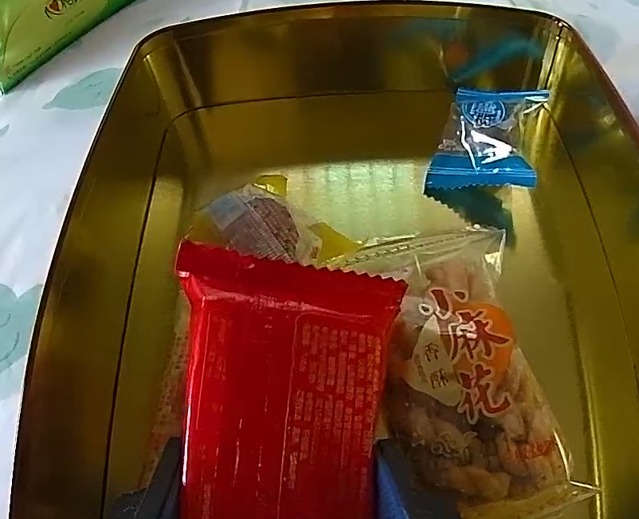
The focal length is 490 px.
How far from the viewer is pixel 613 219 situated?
6.01 inches

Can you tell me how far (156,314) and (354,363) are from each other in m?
0.09

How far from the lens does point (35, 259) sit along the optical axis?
0.18 metres

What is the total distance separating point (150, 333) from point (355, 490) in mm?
93

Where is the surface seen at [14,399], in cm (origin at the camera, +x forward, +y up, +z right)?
(15.1, -4.9, -11.3)

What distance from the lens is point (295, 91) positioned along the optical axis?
209 millimetres

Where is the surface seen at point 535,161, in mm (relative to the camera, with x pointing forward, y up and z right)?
(190, 43, 91)

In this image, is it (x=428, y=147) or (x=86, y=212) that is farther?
(x=428, y=147)

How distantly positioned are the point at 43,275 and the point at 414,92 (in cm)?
17.8

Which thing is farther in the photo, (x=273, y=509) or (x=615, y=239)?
(x=615, y=239)

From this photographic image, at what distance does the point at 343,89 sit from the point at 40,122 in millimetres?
165

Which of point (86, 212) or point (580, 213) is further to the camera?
point (580, 213)

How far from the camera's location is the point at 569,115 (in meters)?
0.18

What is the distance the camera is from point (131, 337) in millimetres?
156

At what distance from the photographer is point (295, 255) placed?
146 mm

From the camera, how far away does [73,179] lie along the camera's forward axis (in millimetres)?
206

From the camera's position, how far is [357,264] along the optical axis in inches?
5.70
